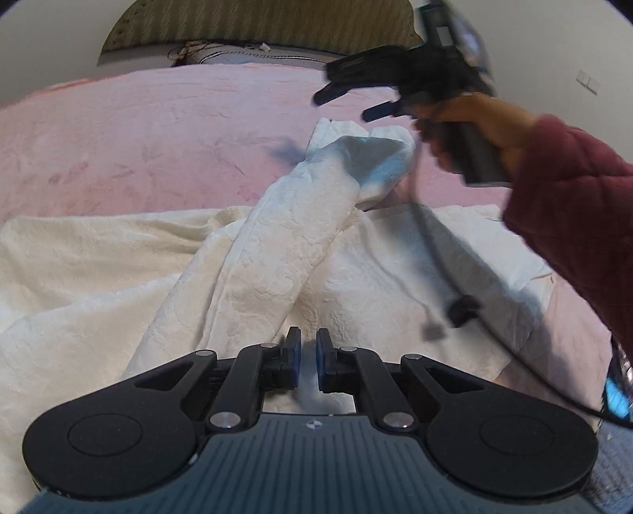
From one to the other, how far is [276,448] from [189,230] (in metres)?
0.165

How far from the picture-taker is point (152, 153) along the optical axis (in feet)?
0.827

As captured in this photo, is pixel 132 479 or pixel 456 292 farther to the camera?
pixel 456 292

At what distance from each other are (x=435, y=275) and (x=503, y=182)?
10.1 centimetres

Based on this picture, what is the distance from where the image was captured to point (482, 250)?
0.280 m

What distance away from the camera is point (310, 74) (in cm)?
63.4

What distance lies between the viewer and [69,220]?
14.4 cm

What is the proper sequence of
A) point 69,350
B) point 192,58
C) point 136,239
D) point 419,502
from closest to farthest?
point 419,502
point 69,350
point 136,239
point 192,58

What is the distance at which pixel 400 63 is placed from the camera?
21.3 centimetres

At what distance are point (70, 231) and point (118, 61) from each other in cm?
134.7

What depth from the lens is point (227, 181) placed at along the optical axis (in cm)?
24.9

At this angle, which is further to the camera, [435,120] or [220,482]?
[435,120]

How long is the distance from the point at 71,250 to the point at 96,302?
0.046 meters

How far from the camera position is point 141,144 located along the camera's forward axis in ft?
0.851

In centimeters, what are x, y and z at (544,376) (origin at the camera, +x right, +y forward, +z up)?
(20.9, 19.4, -9.9)

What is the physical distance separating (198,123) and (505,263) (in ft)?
1.296

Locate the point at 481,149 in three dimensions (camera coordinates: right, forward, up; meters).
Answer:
(0.139, 0.204, 0.098)

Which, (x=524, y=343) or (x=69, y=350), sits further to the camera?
(x=524, y=343)

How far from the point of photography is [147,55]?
91.8 centimetres

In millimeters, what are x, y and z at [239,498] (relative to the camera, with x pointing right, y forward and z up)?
(-12, 37, -38)

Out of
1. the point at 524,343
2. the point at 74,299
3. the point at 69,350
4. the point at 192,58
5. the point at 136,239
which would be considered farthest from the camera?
the point at 192,58

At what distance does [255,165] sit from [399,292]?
18.4 cm

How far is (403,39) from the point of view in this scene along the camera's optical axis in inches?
60.86
